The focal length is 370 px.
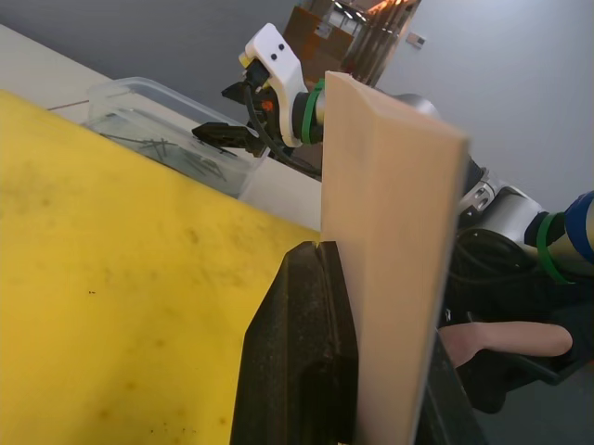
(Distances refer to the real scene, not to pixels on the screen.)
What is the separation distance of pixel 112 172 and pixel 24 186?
2.66 inches

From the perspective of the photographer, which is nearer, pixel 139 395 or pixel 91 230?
pixel 139 395

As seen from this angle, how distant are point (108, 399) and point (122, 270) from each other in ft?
0.276

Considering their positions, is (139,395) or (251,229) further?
(251,229)

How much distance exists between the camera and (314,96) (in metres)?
0.340

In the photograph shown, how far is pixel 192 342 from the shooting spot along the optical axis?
0.213 m

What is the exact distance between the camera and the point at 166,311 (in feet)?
0.726

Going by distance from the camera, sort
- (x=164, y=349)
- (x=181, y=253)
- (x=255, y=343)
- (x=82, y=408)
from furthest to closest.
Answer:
(x=181, y=253), (x=164, y=349), (x=82, y=408), (x=255, y=343)

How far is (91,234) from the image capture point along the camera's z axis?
24.0 centimetres

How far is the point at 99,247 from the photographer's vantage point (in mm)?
235

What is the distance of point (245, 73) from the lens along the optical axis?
360 millimetres

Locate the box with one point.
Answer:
(391,279)

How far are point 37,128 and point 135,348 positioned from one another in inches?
8.79

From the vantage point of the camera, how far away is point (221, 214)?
1.077 feet

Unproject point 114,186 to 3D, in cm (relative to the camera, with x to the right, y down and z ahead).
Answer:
(-14.6, -3.0, 29.0)

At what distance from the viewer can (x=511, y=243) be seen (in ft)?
1.054

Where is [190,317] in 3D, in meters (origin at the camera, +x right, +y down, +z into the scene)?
(-0.066, 0.057, 0.226)

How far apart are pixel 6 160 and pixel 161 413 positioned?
212mm
